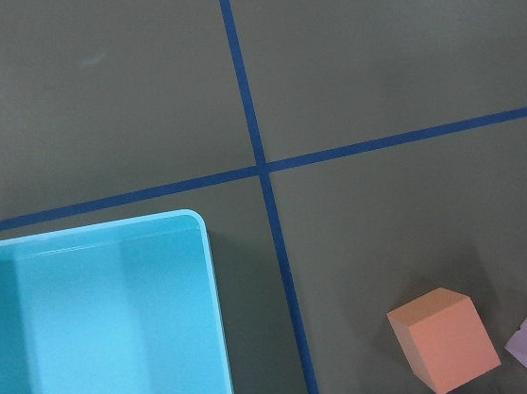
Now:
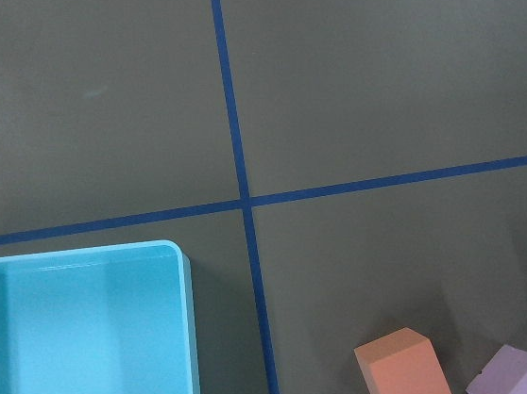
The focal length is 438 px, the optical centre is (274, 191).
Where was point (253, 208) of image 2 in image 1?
[270, 174]
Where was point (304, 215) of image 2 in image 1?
[325, 178]
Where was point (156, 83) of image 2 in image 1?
[156, 46]
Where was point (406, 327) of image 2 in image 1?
[440, 287]
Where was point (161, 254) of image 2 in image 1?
[181, 227]
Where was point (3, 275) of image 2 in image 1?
[11, 261]
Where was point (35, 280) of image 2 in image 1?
[46, 264]
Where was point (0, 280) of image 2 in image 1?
[9, 267]
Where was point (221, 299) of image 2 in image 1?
[244, 271]
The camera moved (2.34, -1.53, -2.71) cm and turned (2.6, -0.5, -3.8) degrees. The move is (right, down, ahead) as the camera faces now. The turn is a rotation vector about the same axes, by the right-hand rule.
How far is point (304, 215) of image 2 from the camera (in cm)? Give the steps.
Same point in image 1: (325, 178)
Lens distortion: small
With the camera's turn undone = (325, 178) rotated by (-2.6, 0.5, 3.8) degrees = (329, 201)
Disparity in x = 329 - 304 = 25 px
Pixels from centre = 329 - 274 = 55 px
Depth = (focal length * move right - pixels from centre * move ahead) / disparity = (438 * 2.34 - 55 * (-2.71)) / 25 = (1024.92 - (-149.05)) / 25 = 1173.97 / 25 = 47.0 cm
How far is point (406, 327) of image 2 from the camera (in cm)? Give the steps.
Same point in image 1: (440, 287)
Lens distortion: small
With the camera's turn undone = (440, 287) rotated by (-2.6, 0.5, 3.8) degrees = (439, 320)
Disparity in x = 439 - 406 = 33 px
Pixels from centre = 439 - 274 = 165 px
Depth = (focal length * move right - pixels from centre * move ahead) / disparity = (438 * 2.34 - 165 * (-2.71)) / 33 = (1024.92 - (-447.15)) / 33 = 1472.07 / 33 = 44.6 cm
